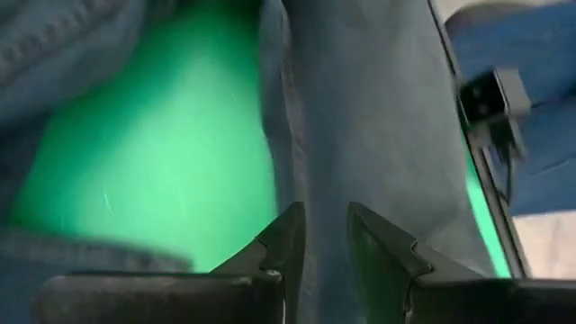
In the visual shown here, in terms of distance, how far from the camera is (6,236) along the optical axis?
213 mm

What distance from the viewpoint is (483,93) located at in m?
0.277

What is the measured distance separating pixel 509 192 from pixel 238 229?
27.1cm

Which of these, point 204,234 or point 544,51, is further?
point 544,51

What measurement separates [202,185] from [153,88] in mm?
100

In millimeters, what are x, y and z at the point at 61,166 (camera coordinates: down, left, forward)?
(2, 187, 235)

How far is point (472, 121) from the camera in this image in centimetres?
29.0

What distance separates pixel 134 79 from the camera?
0.849 ft

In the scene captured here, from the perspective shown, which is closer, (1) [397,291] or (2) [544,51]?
(1) [397,291]

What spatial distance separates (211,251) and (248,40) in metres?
0.199

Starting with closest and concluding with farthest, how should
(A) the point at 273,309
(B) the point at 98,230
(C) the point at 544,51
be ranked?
(A) the point at 273,309 < (B) the point at 98,230 < (C) the point at 544,51

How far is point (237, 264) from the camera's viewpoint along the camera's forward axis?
6.1 centimetres

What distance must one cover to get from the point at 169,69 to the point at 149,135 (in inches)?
2.54

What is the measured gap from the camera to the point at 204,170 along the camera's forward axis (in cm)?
25.2

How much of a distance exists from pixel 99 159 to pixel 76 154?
19mm

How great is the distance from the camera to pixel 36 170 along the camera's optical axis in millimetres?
231

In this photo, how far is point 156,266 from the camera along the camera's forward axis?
0.227 m

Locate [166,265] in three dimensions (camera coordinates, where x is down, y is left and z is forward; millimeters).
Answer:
(80, 99, 230)

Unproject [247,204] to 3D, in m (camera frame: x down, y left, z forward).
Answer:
(0.035, 0.038, 0.253)

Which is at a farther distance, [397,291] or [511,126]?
[511,126]

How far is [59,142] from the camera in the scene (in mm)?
238

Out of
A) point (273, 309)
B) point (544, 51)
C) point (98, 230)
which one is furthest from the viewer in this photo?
point (544, 51)

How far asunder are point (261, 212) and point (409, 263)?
0.200 metres
